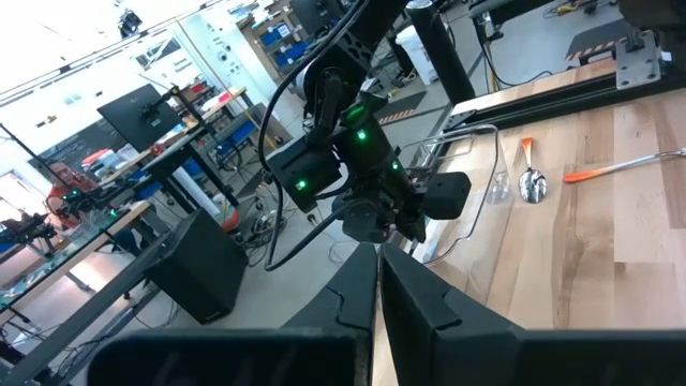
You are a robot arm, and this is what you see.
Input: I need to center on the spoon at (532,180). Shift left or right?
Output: Right!
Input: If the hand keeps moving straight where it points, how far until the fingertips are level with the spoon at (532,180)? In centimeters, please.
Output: I'd say 36.4 centimeters.
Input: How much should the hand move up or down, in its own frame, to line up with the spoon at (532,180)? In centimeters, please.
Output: It's 8.9 centimeters down in the gripper's frame.
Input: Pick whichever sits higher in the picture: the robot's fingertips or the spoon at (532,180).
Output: In the picture, the spoon at (532,180) appears higher than the robot's fingertips.
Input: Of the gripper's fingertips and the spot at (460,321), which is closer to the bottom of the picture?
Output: The spot at (460,321) is nearer the bottom of the picture than the gripper's fingertips.
